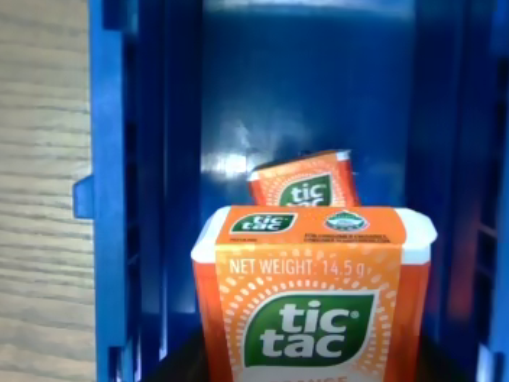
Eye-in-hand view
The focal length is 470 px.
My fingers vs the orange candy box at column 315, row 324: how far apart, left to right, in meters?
Just about 0.003 m right.

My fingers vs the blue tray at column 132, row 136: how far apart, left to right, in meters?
Just about 0.038 m left.

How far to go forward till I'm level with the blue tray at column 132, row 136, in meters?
That'd be 0.021 m.

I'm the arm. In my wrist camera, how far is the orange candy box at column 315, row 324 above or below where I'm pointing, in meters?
Estimate: 0.021 m up.

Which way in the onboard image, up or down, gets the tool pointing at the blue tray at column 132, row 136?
Move up in the image.

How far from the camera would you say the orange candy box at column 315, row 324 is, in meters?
That's 0.074 m.

